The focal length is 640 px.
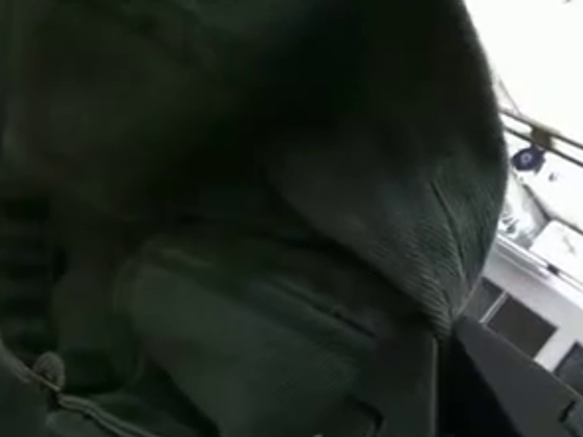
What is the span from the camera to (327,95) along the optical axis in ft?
0.410

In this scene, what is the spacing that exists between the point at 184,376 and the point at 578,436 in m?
0.086

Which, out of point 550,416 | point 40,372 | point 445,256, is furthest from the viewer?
point 40,372

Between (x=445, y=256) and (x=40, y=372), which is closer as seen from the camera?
(x=445, y=256)

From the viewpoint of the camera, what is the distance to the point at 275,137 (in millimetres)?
131

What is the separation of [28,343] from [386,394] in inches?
3.98

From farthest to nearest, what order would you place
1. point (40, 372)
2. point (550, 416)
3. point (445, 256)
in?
1. point (40, 372)
2. point (445, 256)
3. point (550, 416)

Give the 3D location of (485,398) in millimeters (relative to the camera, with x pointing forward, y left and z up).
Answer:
(74, -23, -22)

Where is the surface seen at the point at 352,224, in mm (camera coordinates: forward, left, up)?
(120, -12, -1)

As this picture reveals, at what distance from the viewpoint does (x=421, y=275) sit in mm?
113

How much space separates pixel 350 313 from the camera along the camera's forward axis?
12.0cm

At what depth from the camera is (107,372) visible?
5.59 inches

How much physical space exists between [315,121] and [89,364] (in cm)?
7.1

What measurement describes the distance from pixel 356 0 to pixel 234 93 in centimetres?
3.0

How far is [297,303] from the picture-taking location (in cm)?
12.3

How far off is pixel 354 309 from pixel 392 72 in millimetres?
45

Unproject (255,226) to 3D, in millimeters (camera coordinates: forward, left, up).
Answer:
(134, 7, -2)

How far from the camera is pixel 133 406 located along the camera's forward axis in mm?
137

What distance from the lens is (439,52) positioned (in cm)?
11.5

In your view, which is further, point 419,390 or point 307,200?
point 307,200

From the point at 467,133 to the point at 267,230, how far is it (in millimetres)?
45

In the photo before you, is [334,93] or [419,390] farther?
[334,93]

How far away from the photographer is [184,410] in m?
0.133
